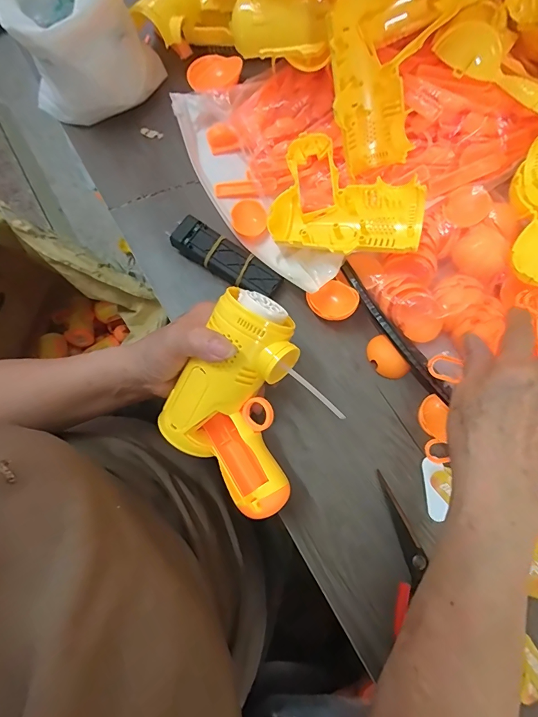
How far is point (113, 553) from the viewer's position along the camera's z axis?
0.681ft

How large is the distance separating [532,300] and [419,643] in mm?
269

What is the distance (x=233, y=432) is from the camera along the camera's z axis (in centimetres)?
29.7

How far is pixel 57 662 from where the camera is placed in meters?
0.157

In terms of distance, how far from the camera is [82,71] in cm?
35.3

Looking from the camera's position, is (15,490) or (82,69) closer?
(15,490)

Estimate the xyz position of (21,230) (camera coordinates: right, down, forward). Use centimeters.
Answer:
(-41.2, -21.3, 62.9)

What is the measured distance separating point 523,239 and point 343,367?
0.584 ft

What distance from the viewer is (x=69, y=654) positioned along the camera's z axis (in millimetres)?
161

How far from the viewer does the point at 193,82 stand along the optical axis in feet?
1.355

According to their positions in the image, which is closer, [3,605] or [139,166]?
[3,605]

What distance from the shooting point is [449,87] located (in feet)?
1.079

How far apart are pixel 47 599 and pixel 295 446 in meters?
0.205

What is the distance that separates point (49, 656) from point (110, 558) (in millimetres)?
50

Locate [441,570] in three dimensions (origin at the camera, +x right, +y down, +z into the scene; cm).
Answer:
(10.5, 12.9, 23.1)

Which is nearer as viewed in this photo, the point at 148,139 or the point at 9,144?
the point at 148,139

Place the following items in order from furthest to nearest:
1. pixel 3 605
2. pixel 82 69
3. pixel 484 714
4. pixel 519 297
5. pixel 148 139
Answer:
1. pixel 148 139
2. pixel 82 69
3. pixel 519 297
4. pixel 484 714
5. pixel 3 605

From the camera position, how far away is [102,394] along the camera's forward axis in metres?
0.311

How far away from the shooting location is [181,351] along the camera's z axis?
0.265 m

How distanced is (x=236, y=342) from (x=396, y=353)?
16.2 centimetres

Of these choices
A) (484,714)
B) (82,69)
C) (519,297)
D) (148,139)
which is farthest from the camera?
(148,139)

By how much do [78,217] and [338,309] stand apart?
3.739 feet

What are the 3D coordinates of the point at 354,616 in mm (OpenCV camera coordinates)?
(67, 201, 295)
